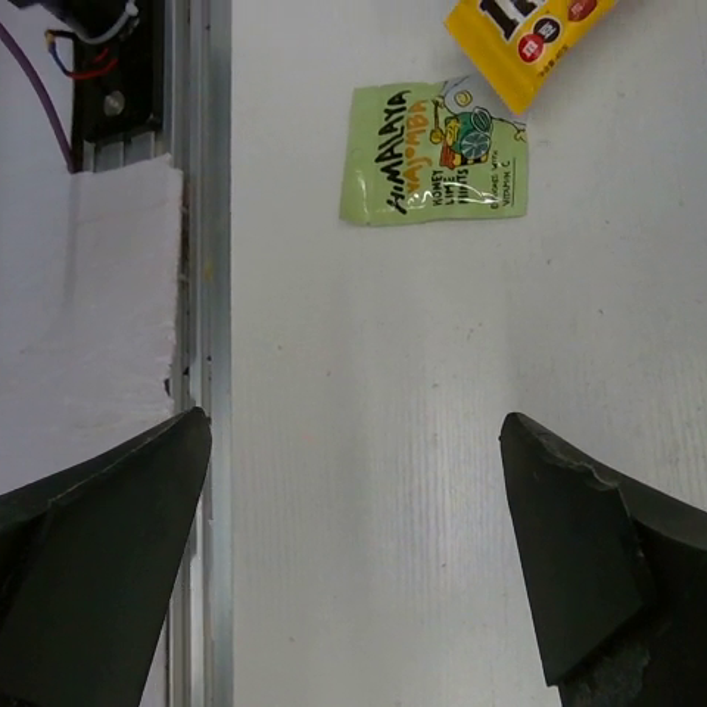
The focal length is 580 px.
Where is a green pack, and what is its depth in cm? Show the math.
Position in the image: (435, 150)
Edges: (347, 156), (526, 143)
Apparent size = sqrt((526 - 347)**2 + (156 - 143)**2) = 179 px
True size ~ 10.7 cm
Depth = focal length * true size / apparent size = 580 * 10.7 / 179 = 34.7 cm
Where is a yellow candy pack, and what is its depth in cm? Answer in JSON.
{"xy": [514, 40], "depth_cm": 28.4}
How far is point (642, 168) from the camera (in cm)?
29.2
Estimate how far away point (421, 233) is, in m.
0.332
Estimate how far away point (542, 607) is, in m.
0.113
